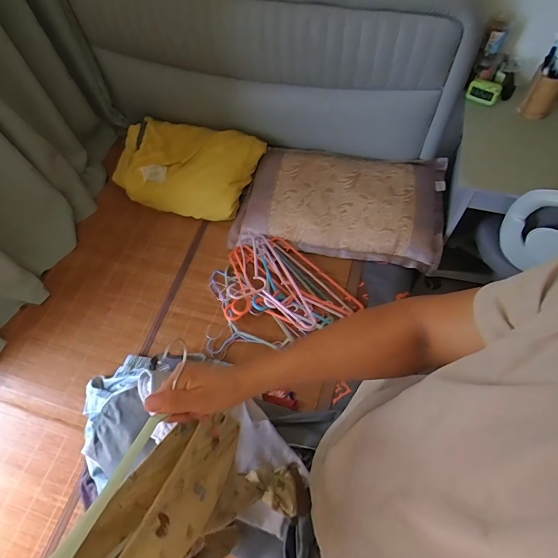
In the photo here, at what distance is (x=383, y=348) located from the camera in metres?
0.447

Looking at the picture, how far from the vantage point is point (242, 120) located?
148.1 cm

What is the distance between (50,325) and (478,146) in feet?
5.207

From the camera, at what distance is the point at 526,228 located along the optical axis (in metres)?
1.048

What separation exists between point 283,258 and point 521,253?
0.720 meters

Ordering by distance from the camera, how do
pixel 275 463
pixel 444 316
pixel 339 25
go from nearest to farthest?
1. pixel 444 316
2. pixel 275 463
3. pixel 339 25

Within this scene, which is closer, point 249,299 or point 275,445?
point 275,445

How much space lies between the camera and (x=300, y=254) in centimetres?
127.9

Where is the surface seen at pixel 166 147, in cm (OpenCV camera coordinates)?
(-41.6, -48.4, 136.2)

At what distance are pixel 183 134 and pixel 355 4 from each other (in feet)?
2.264

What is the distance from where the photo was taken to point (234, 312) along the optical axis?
1.136 m

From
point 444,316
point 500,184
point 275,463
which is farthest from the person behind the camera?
point 500,184

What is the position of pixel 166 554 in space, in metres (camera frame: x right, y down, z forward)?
(-0.123, 0.303, 0.406)

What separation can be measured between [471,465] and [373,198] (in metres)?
1.120

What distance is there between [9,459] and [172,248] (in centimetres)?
76.8

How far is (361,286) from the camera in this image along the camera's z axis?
1.240 metres

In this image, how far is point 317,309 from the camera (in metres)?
1.152

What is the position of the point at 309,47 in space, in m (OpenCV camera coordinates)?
(0.091, -0.688, 1.096)

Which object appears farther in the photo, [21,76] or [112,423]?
[21,76]

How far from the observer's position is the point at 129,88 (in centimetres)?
139.2

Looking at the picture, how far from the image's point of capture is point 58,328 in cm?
121.3

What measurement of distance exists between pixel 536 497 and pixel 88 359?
1.214 m

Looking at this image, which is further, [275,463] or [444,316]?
[275,463]
